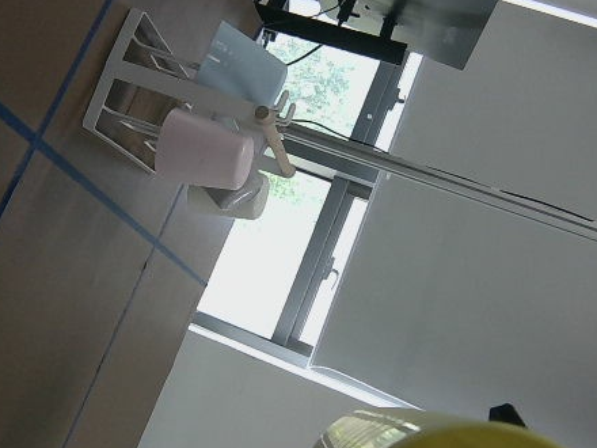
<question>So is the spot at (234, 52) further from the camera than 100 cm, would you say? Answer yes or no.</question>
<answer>No.</answer>
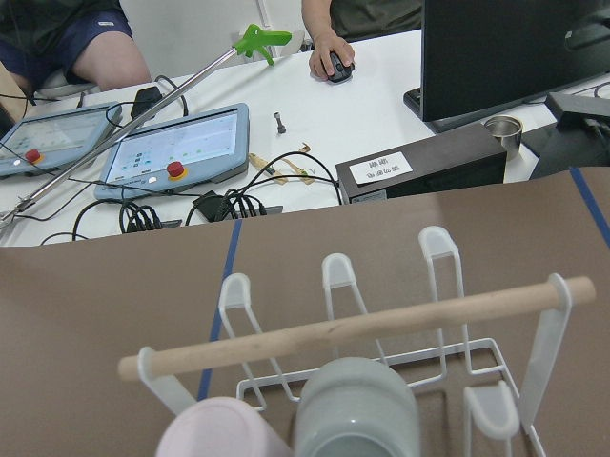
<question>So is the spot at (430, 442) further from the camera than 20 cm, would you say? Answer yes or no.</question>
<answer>Yes.</answer>
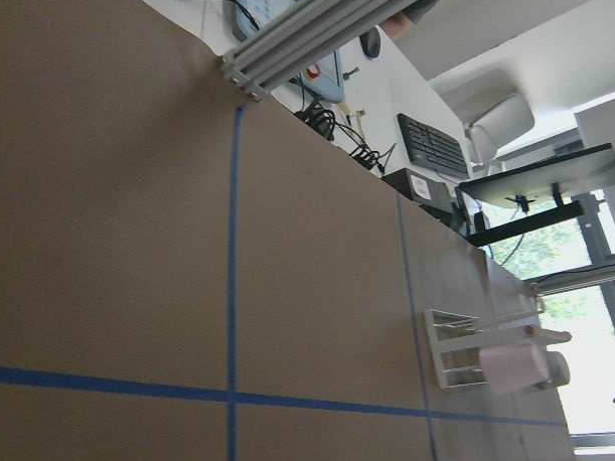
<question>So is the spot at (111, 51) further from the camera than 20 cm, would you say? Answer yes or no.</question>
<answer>Yes.</answer>
